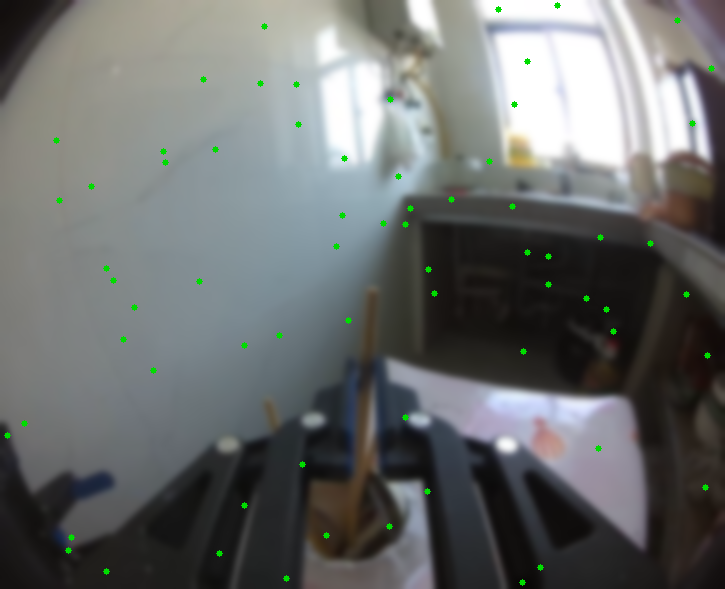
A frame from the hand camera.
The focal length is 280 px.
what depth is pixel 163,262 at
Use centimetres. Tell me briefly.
Looks like 40.6 cm.

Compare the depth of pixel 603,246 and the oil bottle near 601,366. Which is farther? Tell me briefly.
The farther one is pixel 603,246.

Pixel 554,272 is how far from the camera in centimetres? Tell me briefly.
I'd estimate 109.5 cm.

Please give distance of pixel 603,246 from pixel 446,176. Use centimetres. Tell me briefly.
It comes to 81.8 cm.

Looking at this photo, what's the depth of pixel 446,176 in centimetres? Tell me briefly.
Roughly 122.7 cm.

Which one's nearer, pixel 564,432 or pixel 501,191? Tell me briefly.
The closer one is pixel 564,432.

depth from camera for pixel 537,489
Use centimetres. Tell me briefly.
Looks like 5.0 cm.

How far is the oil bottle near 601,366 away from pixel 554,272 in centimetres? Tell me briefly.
Approximately 52.3 cm.

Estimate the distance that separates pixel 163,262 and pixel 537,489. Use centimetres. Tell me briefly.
It's about 56.5 cm.

